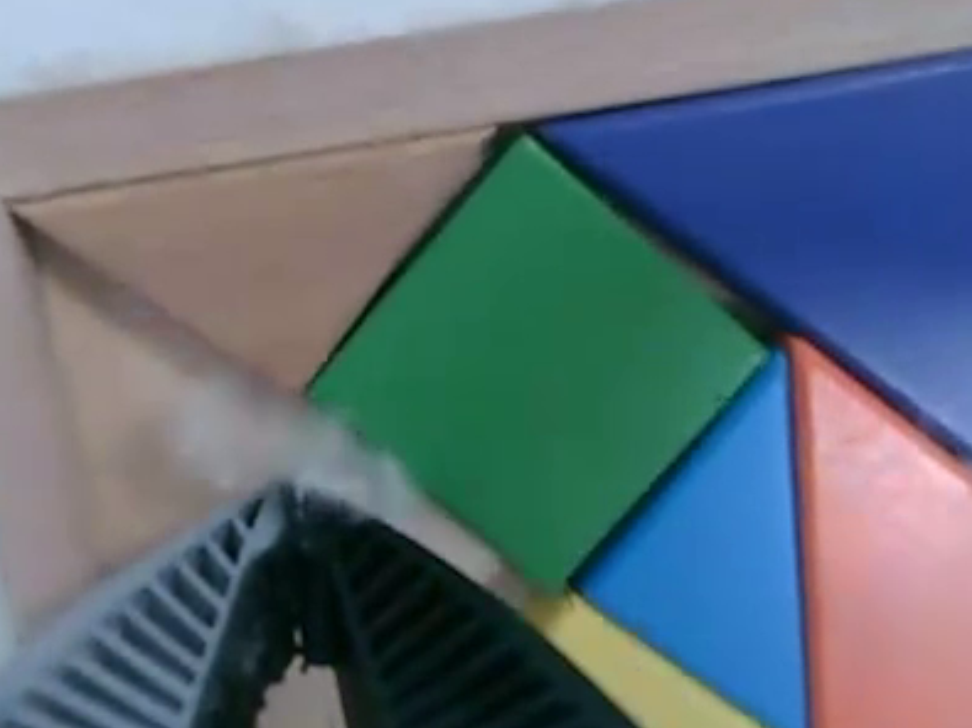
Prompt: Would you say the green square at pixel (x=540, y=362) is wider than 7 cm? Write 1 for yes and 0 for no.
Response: 0

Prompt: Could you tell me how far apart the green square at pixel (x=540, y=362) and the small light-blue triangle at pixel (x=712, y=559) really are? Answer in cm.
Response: 2.8 cm.

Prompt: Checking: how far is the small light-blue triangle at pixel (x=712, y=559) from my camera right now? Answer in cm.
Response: 11.4 cm.

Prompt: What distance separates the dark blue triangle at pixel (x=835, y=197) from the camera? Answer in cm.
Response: 10.4 cm.

